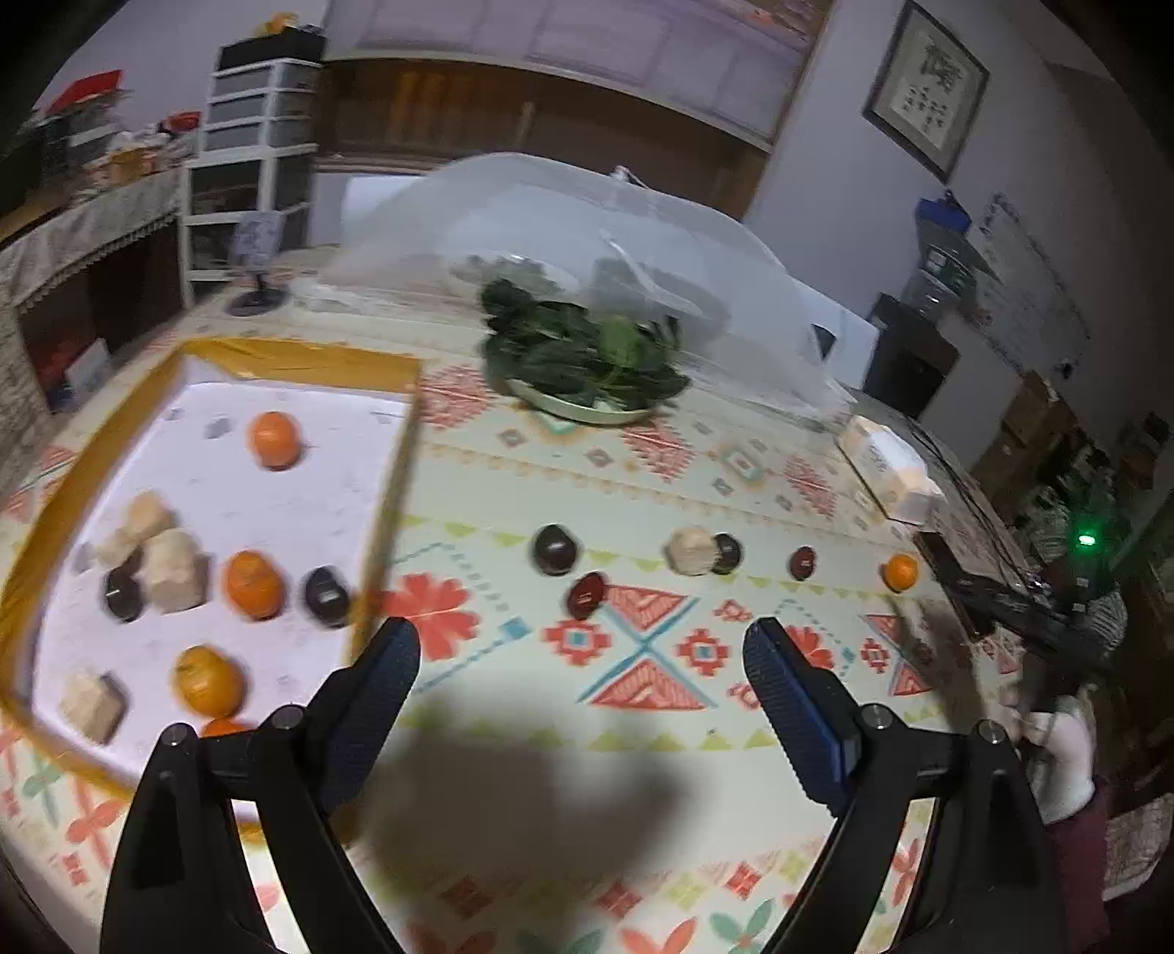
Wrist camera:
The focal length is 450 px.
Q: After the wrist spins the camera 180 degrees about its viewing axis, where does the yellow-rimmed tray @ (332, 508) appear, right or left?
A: right
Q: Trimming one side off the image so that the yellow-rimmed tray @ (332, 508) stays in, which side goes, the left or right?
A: right
